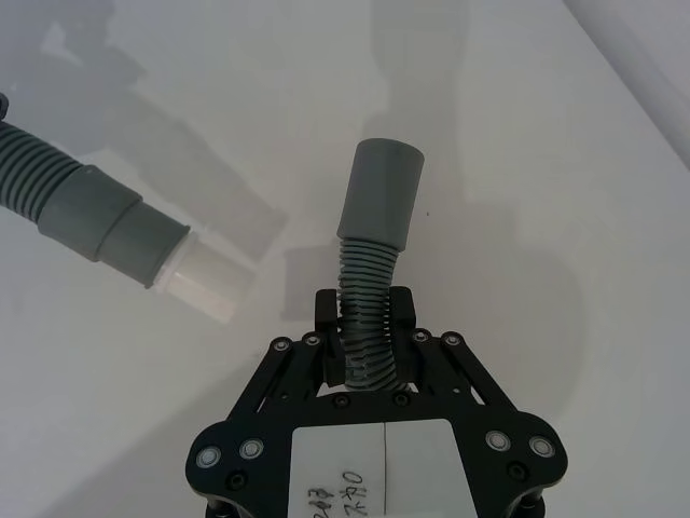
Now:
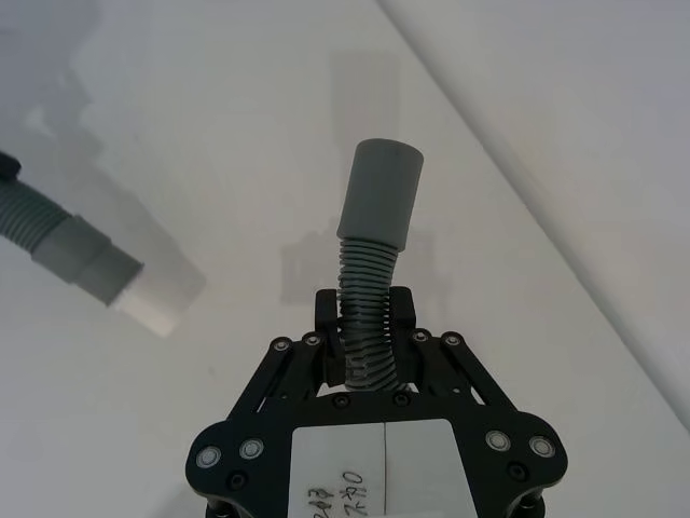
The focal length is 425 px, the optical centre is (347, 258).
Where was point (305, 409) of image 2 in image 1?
on the gripper
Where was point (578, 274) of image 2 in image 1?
out of view
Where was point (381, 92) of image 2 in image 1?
out of view
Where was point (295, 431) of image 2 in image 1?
on the gripper
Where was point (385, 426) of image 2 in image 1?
on the gripper
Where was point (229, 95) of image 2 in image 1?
out of view
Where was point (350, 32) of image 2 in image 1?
out of view
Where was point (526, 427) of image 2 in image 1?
on the gripper
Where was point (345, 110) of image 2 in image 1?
out of view
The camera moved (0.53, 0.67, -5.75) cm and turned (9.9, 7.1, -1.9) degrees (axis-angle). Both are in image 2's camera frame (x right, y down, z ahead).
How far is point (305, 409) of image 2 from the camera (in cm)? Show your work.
Match in image 1: it moves with the camera, so can't triangulate
Estimated depth ≈ 11.3 cm
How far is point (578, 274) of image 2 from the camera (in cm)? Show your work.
Match in image 1: out of view, so can't triangulate
Estimated depth ≈ 27.1 cm
